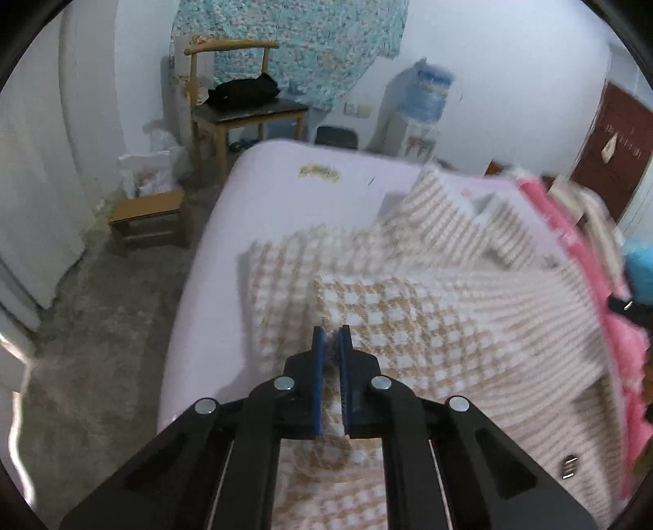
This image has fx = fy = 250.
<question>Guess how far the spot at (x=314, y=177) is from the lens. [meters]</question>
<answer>0.317 meters</answer>
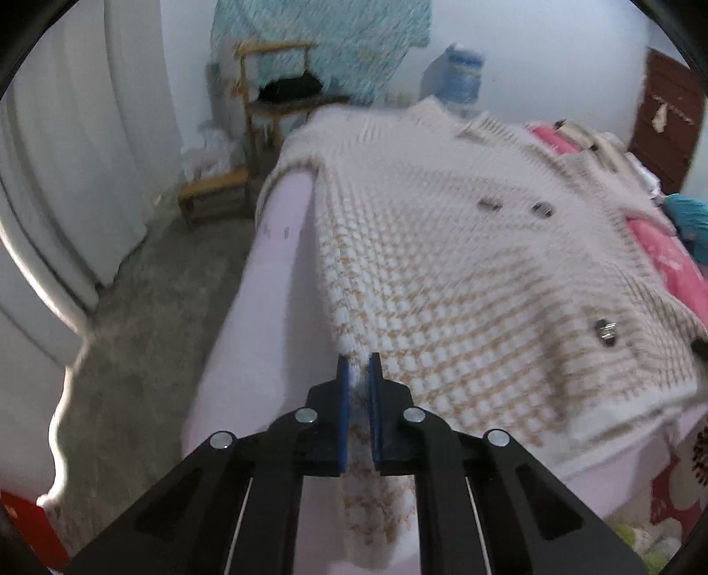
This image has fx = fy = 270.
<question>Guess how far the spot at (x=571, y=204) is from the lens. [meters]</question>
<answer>0.272 meters</answer>
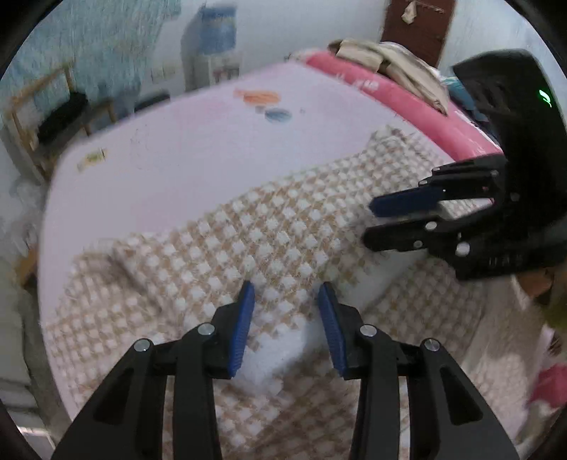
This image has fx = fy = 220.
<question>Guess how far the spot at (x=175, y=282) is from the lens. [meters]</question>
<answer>0.117 meters</answer>
